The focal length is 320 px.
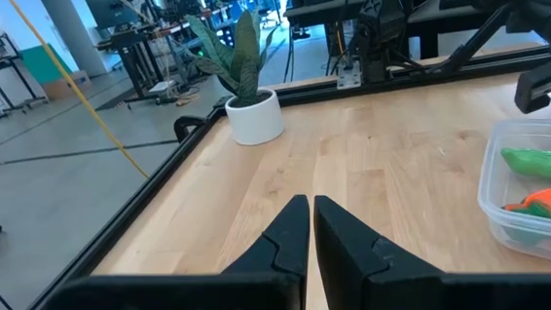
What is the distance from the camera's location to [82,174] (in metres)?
2.690

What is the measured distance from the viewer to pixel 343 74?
71.0 centimetres

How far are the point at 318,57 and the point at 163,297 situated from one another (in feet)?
10.899

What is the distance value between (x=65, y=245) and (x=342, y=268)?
2.222 meters

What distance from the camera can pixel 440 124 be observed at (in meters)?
0.474

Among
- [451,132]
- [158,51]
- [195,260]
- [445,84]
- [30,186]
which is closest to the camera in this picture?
[195,260]

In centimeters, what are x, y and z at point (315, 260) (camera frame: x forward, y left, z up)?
(31.0, -4.0, -10.4)

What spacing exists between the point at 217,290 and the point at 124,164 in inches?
114.39

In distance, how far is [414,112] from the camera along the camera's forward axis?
52.7cm

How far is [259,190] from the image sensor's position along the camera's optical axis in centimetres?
44.0

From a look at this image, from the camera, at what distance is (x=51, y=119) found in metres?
4.658

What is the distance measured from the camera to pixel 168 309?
3.6cm

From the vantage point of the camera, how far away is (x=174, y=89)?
395.3 centimetres

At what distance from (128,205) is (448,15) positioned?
2.963 ft

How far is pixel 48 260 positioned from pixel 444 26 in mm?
2170

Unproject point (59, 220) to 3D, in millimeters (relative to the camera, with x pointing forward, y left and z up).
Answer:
(2115, 1435, -438)

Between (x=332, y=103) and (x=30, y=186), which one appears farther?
(x=30, y=186)

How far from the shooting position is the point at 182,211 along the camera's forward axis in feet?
1.457

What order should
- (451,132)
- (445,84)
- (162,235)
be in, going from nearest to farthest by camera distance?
(162,235) → (451,132) → (445,84)

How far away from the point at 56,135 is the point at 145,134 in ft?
5.030

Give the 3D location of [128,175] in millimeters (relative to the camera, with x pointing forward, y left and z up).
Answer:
(2442, 1124, -162)

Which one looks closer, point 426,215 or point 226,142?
point 426,215

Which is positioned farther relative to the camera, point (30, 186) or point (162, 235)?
point (30, 186)
